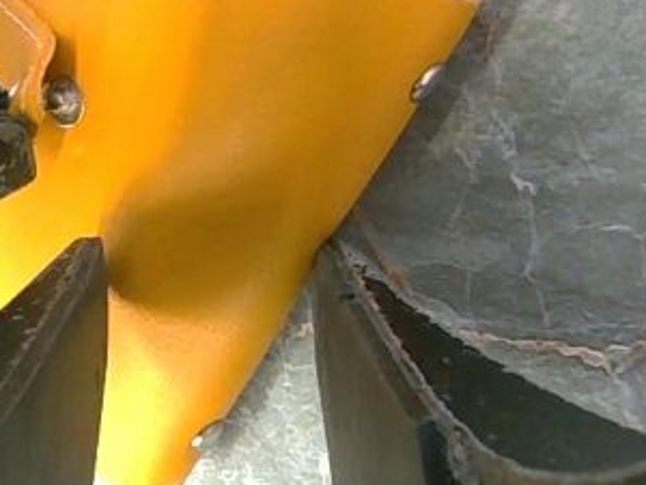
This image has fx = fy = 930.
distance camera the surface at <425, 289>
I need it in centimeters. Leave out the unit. 14.9
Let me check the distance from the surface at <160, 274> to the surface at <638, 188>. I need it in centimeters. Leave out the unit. 7.2
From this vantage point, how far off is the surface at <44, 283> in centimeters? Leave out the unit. 11.9
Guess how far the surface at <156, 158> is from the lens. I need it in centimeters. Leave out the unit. 14.2
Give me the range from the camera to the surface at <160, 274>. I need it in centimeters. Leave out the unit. 14.9
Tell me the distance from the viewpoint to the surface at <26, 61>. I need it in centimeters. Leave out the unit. 14.7
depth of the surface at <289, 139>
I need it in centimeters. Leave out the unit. 13.3
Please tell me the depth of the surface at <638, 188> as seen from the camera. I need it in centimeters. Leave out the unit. 13.1
